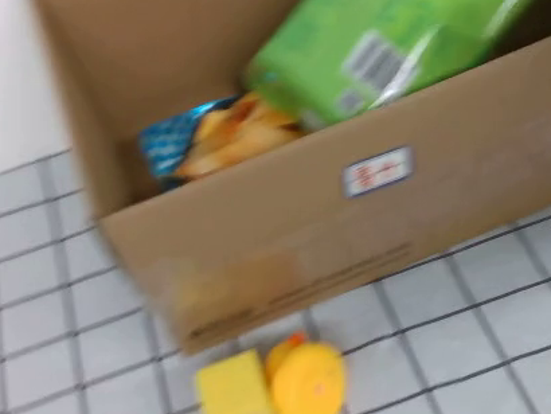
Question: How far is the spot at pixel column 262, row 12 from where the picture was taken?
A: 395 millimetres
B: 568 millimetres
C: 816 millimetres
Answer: B

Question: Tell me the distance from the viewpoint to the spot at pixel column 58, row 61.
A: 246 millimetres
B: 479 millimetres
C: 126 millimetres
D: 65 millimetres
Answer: B

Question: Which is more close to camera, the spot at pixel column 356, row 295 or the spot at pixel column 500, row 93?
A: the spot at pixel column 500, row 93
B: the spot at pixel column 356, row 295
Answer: A

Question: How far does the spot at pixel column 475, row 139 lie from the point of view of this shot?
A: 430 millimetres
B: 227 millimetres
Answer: A

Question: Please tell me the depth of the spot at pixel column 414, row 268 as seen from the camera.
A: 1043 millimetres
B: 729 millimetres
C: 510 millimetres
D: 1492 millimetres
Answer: C

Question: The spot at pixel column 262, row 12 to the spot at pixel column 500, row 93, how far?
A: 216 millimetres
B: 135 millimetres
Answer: A

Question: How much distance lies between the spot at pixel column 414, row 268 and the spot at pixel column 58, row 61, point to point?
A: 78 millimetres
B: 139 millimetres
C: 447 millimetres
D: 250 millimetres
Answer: D

